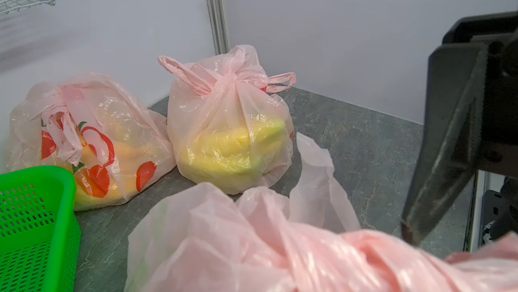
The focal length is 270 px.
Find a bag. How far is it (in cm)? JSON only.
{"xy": [229, 121], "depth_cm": 41.5}
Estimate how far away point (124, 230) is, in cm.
41.6
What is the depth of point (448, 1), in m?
0.505
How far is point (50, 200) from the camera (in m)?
0.391
